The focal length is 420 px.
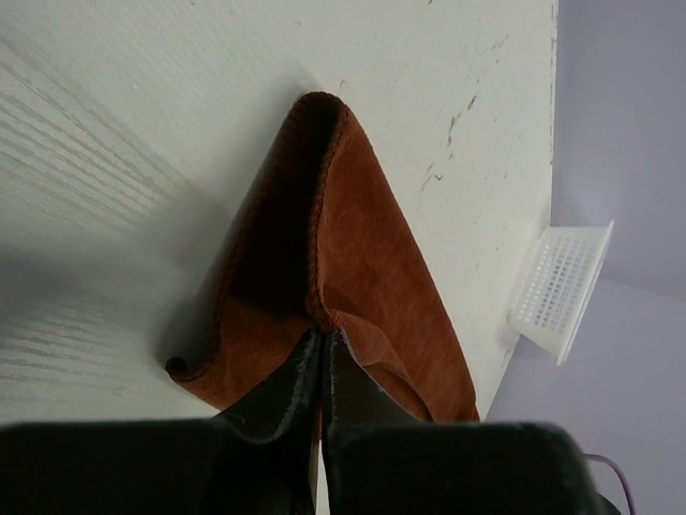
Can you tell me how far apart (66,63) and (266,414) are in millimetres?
103

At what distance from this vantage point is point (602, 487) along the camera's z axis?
85.7 cm

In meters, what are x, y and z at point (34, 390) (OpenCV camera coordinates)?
(-0.095, 0.039, 0.125)

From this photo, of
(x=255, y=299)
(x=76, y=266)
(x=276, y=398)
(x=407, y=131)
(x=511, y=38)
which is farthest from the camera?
(x=511, y=38)

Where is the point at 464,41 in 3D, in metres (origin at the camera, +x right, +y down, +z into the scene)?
(0.079, -0.150, 0.284)

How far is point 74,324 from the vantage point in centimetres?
12.8

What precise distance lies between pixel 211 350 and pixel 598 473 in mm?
998

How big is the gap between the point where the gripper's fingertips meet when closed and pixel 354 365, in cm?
4.6

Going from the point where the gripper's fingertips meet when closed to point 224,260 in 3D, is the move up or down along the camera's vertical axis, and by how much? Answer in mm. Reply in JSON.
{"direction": "up", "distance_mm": 25}

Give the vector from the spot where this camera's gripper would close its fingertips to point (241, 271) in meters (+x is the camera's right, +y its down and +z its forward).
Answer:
(-0.036, -0.020, 0.023)

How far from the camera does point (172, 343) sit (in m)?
0.161

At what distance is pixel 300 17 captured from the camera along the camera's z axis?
163 millimetres

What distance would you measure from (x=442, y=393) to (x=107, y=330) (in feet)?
1.428

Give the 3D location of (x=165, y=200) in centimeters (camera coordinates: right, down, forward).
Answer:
(-6.2, -2.1, 14.1)

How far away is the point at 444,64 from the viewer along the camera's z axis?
0.271 metres

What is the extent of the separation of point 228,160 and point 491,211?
0.371 meters

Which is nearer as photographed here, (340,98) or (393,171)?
(340,98)

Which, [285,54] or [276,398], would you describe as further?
[285,54]

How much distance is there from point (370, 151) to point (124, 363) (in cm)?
14.1

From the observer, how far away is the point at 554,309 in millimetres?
704

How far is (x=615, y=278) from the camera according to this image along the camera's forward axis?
3.190ft

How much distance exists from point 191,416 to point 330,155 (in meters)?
0.129

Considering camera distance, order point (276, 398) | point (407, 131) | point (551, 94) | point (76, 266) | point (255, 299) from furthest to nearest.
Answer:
1. point (551, 94)
2. point (407, 131)
3. point (255, 299)
4. point (76, 266)
5. point (276, 398)

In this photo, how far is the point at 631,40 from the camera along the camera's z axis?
1.508 ft

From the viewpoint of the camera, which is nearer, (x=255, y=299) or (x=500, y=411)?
(x=255, y=299)

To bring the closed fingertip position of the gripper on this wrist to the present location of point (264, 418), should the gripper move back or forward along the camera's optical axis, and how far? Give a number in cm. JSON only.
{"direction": "back", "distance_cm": 7.7}

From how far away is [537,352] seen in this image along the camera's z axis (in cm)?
100.4
